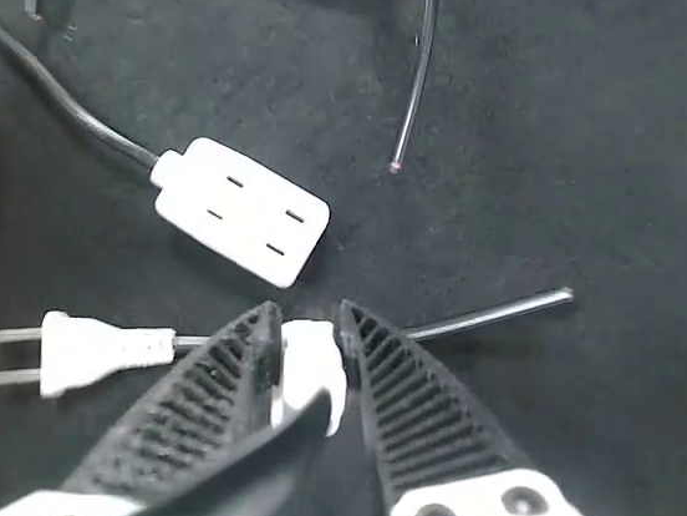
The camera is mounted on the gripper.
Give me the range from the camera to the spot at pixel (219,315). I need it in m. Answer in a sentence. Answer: The depth at the spot at pixel (219,315) is 0.188 metres.
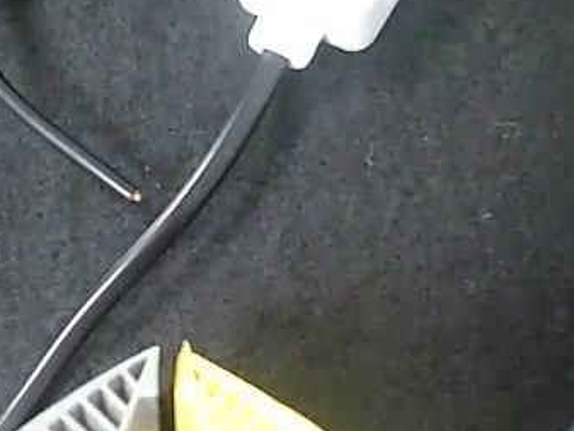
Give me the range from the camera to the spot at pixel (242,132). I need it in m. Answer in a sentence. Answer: The depth at the spot at pixel (242,132) is 0.137 metres.
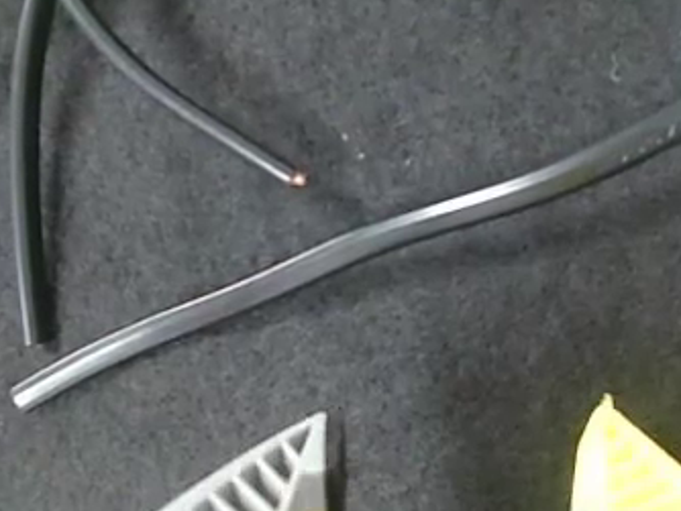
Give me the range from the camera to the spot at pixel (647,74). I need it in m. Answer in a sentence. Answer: The depth at the spot at pixel (647,74) is 0.130 metres.
